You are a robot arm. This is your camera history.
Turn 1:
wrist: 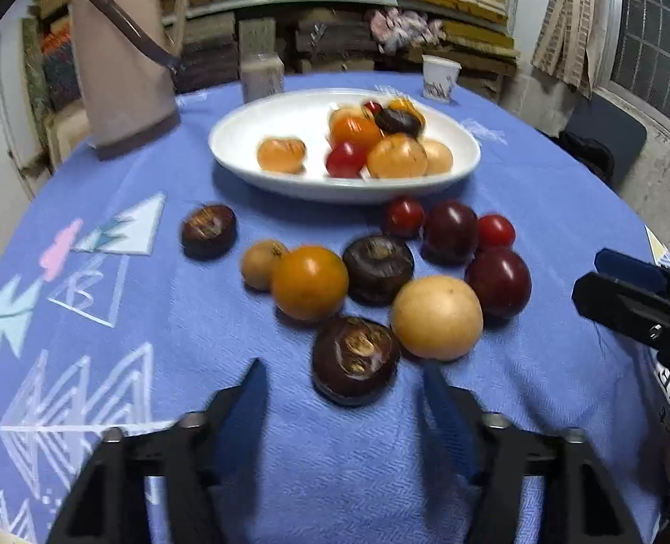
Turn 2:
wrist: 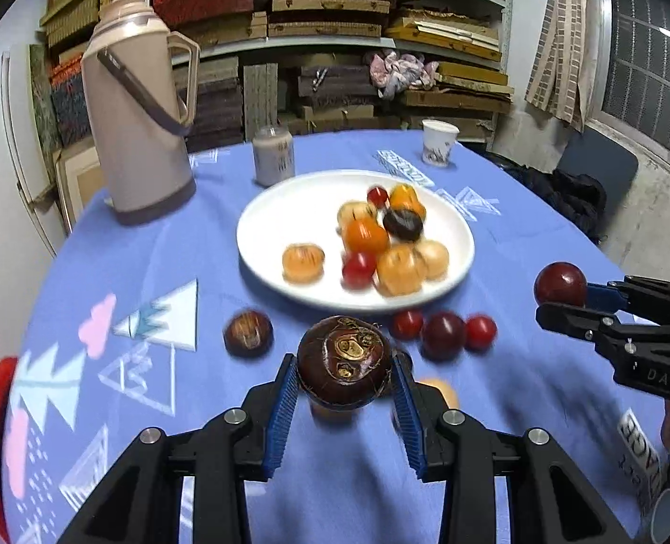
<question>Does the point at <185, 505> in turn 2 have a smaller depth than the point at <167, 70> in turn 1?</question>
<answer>Yes</answer>
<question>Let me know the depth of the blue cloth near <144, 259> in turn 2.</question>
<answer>12.6 in</answer>
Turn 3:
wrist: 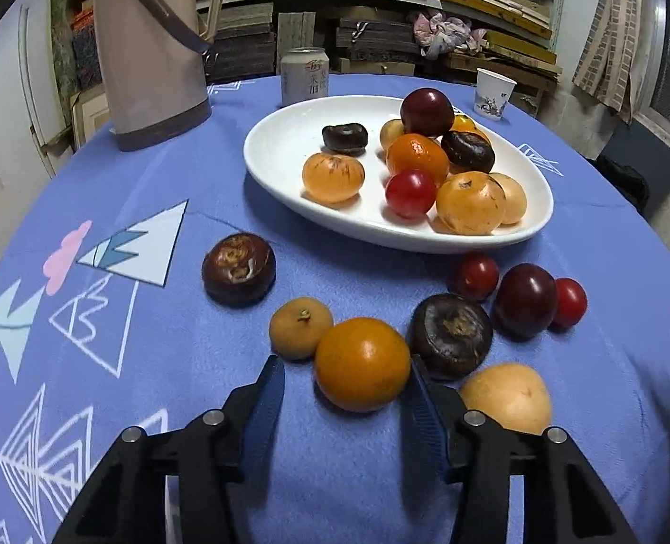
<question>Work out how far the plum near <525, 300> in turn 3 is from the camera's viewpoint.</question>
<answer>4.9 in</answer>
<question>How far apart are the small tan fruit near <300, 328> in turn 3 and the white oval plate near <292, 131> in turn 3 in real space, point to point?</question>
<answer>8.3 in</answer>
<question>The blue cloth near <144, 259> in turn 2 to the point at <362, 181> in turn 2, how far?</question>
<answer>12.5 in</answer>
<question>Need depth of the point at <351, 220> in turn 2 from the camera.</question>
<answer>12.2 in</answer>
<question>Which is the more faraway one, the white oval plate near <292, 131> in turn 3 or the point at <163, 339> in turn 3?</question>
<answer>The white oval plate near <292, 131> in turn 3</answer>
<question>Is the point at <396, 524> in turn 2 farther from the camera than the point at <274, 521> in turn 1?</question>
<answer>Yes</answer>
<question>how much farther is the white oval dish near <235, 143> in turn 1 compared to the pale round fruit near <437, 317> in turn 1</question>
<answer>5.4 in</answer>
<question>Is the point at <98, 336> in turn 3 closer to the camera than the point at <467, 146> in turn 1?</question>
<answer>Yes</answer>
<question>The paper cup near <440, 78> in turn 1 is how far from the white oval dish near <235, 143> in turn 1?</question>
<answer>15.8 in</answer>
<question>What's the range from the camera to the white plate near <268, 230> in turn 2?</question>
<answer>13.1 in</answer>
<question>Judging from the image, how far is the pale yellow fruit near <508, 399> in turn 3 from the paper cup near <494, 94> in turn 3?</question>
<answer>19.3 in</answer>
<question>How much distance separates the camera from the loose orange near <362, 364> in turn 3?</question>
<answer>3.8 in</answer>
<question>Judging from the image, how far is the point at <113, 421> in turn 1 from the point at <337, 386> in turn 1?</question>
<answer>4.8 in</answer>
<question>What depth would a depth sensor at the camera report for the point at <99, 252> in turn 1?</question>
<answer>7.4 in</answer>
